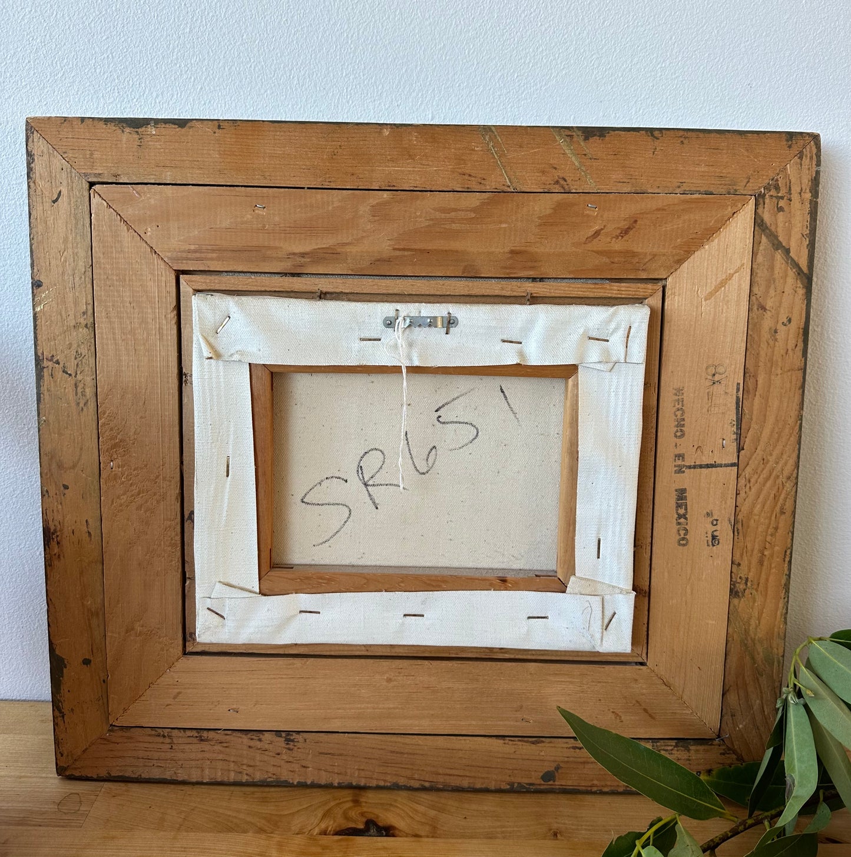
How much distance lies between the white string @ column 404, row 429 and the weathered wood frame @ column 381, row 706, point to point? 164 mm
distance camera the green eucalyptus leaf @ column 648, row 771 429 mm
What's the depth to the weathered wood frame @ column 381, row 706? 495 mm
How far does the white string @ column 404, row 429 lie from the point of view of this shot? 494 mm
If you measured straight from the green eucalyptus leaf @ column 648, row 771 to the spot at column 380, row 414 with a ruler, what would you get? 240 mm
is the spot at column 288, row 176 closer than 250 mm to the camera
(yes/no) No
